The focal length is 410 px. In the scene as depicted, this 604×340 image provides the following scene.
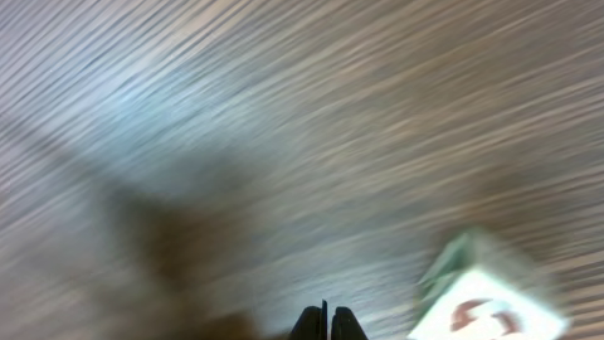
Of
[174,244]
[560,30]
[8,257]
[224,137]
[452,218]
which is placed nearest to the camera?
[560,30]

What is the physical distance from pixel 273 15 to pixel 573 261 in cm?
12.7

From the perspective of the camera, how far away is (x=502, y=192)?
127 mm

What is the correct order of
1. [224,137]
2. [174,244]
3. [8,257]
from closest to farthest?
[224,137]
[174,244]
[8,257]

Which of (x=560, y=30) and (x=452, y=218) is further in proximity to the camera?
(x=452, y=218)

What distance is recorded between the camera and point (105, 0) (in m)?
0.156

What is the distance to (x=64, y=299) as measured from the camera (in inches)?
8.41

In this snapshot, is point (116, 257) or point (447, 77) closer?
point (447, 77)

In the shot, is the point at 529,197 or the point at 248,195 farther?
the point at 248,195

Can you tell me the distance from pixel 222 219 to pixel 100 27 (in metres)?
0.087

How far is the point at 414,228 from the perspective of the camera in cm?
14.0

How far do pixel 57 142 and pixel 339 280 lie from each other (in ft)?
0.443

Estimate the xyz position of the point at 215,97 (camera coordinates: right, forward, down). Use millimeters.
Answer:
(-31, 152, -26)

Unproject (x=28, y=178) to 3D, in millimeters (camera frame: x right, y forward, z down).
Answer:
(-127, 196, 4)

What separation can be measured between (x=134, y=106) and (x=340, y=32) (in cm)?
8.7

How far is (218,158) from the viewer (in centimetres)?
15.9

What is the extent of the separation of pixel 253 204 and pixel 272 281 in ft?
0.110

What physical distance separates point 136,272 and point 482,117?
161 millimetres

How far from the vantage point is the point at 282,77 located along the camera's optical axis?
0.141 metres

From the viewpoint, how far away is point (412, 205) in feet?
0.455

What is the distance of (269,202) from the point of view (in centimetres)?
15.7

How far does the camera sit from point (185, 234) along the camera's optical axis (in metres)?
0.175

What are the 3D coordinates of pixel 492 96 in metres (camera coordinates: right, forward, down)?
(0.058, 0.120, -0.022)
